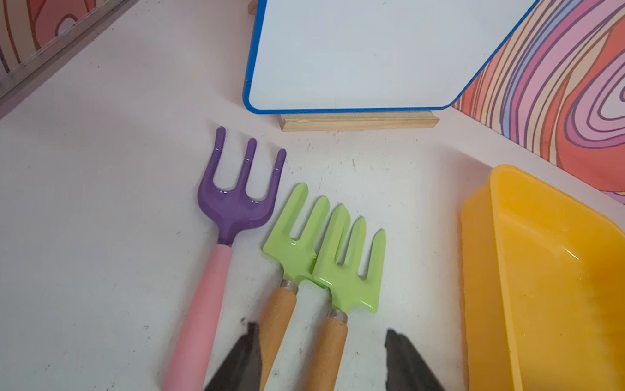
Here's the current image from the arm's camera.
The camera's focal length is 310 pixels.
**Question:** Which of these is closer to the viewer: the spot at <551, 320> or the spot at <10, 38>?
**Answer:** spot at <10, 38>

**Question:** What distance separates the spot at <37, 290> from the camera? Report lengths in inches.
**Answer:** 8.6

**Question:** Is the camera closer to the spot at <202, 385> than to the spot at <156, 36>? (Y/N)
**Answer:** Y

